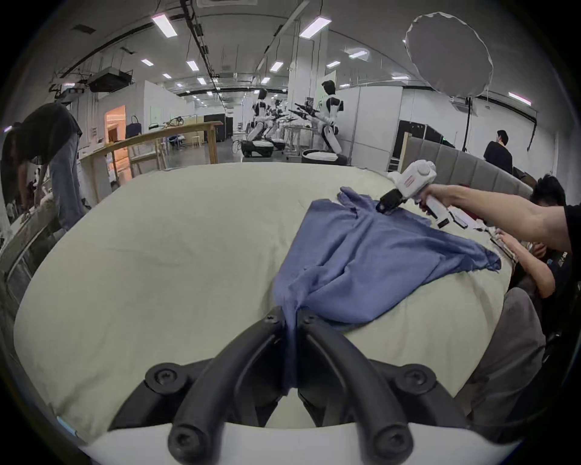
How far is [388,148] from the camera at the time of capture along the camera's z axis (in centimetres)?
242.5

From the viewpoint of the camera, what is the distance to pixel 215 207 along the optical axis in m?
0.431

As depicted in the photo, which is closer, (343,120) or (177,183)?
(177,183)

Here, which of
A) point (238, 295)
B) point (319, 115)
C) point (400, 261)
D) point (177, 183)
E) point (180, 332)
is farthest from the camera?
point (319, 115)

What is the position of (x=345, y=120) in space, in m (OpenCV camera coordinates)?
(1.193, -2.457, 3.119)

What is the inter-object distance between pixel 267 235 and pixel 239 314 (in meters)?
0.176

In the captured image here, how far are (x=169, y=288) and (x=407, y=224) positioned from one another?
1.864 feet

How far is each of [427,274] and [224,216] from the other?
1.469ft

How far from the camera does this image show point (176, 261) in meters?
0.251

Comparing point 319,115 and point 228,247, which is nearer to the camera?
point 228,247

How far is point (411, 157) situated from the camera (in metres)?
1.092

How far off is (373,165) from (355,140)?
2.273 feet

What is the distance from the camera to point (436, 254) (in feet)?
0.922

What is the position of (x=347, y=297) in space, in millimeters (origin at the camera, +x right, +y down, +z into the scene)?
(61, 70, 171)

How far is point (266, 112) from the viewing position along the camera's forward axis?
3011 millimetres

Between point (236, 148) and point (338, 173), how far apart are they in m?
3.482

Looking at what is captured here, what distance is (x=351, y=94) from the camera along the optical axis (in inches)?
106.39

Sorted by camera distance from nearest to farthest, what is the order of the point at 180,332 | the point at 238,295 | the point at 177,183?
the point at 180,332
the point at 238,295
the point at 177,183

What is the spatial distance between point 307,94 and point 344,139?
2.949 m

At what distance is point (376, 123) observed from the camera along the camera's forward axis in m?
2.465

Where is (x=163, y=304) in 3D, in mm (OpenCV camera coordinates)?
(-174, 98, 180)

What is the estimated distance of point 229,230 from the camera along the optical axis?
1.127ft

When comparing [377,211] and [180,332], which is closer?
[180,332]
